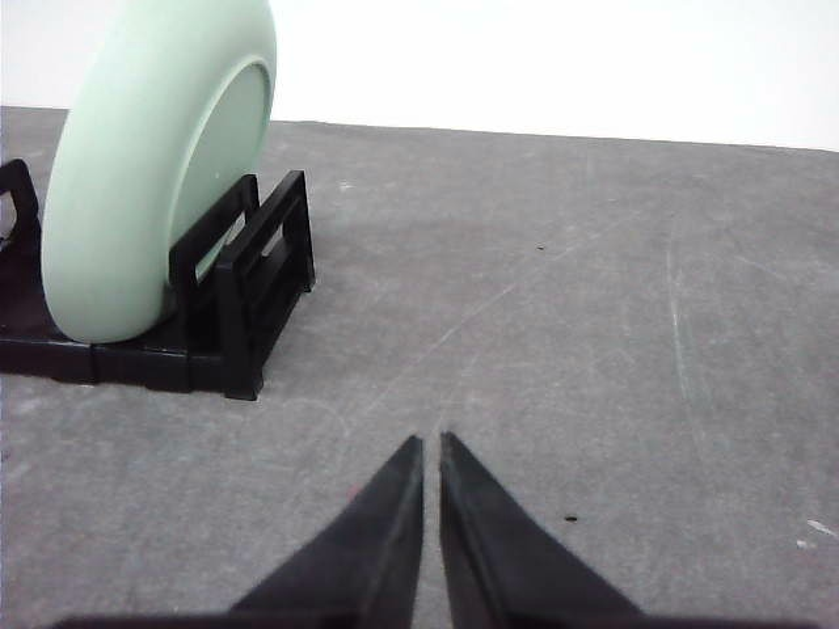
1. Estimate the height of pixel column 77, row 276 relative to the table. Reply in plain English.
It's 85 mm up.
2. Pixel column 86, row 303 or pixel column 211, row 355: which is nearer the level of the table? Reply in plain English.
It's pixel column 211, row 355.
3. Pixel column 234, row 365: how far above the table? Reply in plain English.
Its height is 18 mm.
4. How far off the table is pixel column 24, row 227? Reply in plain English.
Its height is 32 mm.
